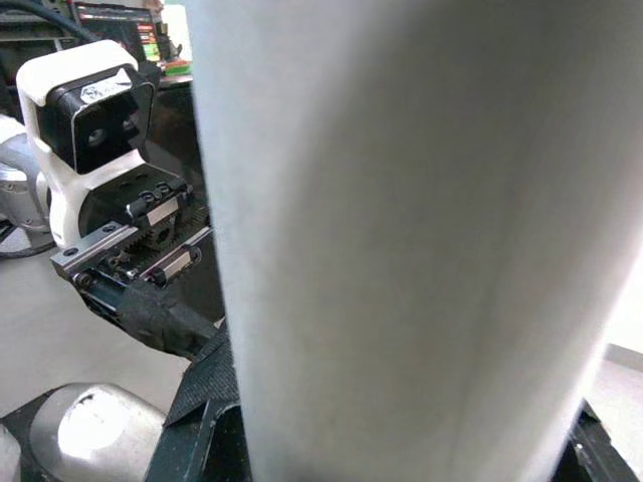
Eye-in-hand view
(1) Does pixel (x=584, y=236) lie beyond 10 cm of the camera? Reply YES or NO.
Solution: NO
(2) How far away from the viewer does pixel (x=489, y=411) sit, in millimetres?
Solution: approx. 73 mm
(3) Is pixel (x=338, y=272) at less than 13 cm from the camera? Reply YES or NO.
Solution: YES
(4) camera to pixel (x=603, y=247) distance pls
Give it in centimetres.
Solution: approx. 6.1 cm
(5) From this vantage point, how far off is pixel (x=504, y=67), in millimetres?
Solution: approx. 50 mm
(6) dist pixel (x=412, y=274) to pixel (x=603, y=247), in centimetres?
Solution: approx. 2.9 cm
